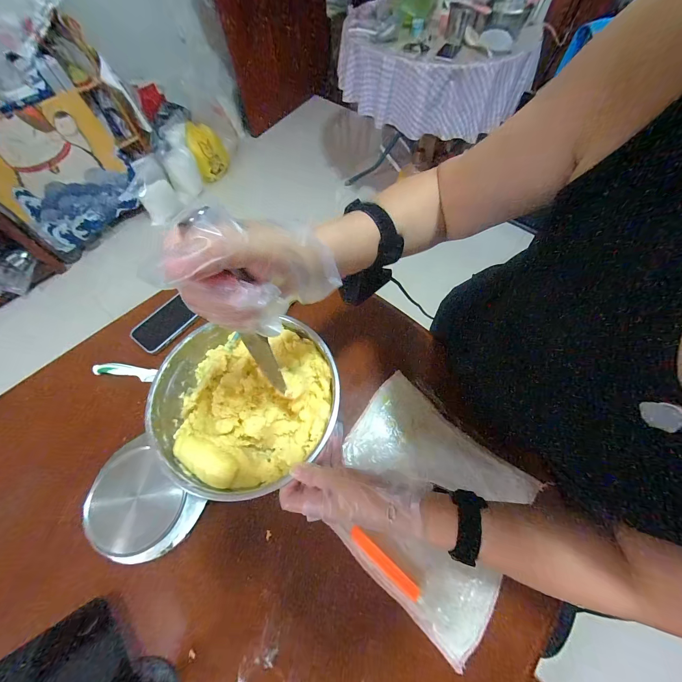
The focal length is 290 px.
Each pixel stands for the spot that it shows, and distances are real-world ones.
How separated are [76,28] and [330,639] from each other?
215.0 cm

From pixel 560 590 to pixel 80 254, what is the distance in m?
2.21

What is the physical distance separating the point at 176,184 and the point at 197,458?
1.90 m

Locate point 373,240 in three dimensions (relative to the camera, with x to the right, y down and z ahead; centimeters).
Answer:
(3.2, -9.8, 28.0)

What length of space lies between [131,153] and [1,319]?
1.07m

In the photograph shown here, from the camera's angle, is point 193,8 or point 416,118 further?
point 193,8

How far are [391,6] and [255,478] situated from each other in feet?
6.12

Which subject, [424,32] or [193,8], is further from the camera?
[193,8]

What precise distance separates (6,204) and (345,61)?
1630 mm

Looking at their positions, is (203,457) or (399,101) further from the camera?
(399,101)

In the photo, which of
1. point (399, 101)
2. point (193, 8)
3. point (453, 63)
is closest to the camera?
point (453, 63)

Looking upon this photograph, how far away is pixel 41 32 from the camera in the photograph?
1145mm

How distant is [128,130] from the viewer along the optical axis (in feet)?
4.92

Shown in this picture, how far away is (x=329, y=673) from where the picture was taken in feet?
1.18

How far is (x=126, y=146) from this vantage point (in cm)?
153.0

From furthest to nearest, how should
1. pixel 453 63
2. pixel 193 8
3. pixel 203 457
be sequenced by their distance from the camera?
pixel 193 8 > pixel 453 63 > pixel 203 457

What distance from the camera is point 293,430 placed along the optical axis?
44.5 centimetres

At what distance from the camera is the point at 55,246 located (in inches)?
57.86

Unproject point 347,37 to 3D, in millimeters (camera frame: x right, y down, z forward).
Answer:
(25, -1247, 1180)

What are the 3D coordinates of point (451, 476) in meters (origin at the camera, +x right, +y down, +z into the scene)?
(0.167, 0.205, 0.434)

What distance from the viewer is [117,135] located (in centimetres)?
147.7

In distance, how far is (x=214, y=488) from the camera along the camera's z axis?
351 mm

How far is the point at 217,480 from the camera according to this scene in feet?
1.18
